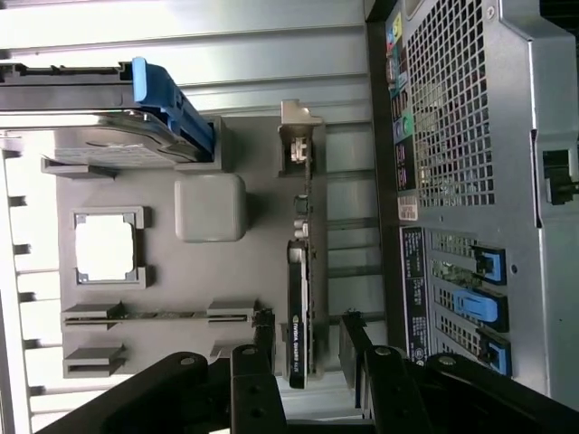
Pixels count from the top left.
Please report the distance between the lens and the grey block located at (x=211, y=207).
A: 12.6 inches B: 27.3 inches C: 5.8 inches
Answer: C
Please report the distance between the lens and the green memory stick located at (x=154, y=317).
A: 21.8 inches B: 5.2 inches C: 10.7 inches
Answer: C
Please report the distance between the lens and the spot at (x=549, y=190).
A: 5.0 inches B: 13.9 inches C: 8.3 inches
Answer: A
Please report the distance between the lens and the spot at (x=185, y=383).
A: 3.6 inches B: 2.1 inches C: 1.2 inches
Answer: A
